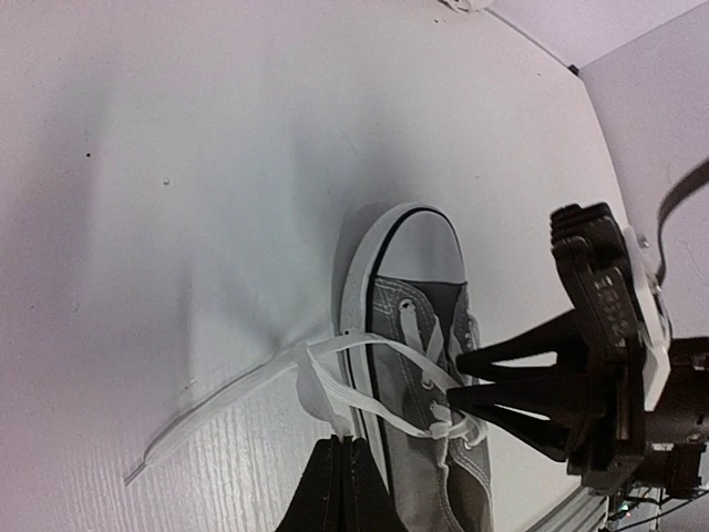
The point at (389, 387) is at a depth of 21.6 cm.
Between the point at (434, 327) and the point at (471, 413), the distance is 5.6 cm.
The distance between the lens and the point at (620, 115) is 61.9 cm.
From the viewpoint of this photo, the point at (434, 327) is 21.6 cm away.
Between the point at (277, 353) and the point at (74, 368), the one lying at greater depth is the point at (277, 353).
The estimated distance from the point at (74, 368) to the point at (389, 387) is 17.9 cm.
